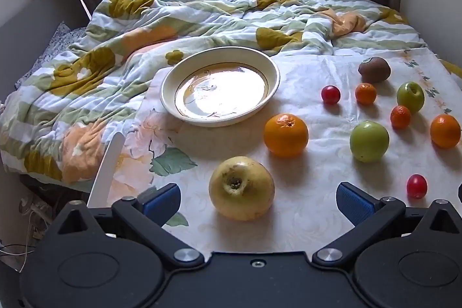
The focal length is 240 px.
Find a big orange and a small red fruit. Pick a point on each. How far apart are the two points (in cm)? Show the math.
Big orange: at (286, 133), depth ≈ 29.2 cm
Small red fruit: at (417, 185), depth ≈ 25.2 cm
Gap across the image ≈ 18.0 cm
Depth gap = 29.2 − 25.2 = 4.0 cm
Distance = √(gap across the image² + depth gap²) = √(18.0² + 4.0²) = 18.4 cm
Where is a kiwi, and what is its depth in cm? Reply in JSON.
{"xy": [374, 69], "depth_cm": 39.3}
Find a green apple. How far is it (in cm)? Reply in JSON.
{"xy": [368, 138], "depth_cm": 28.0}
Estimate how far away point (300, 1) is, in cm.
106.8
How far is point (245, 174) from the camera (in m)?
0.240
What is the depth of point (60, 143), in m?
0.610
